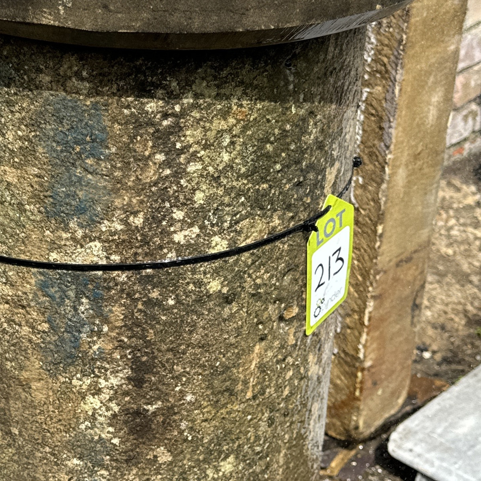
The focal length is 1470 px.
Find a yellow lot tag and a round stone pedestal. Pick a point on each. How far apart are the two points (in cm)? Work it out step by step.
Yellow lot tag: at (329, 261), depth ~ 117.4 cm
Round stone pedestal: at (119, 399), depth ~ 110.9 cm
Difference in the image plane ~ 19.8 cm
Depth difference = 117.4 - 110.9 = 6.5 cm
Total distance = sqrt(difference in the image plane**2 + depth difference**2) = sqrt(19.8**2 + 6.5**2) = 20.8 cm
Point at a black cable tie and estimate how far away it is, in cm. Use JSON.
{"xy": [120, 268], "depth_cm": 106.4}
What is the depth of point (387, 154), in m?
1.623
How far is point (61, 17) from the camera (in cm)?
95.7
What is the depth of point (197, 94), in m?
1.017
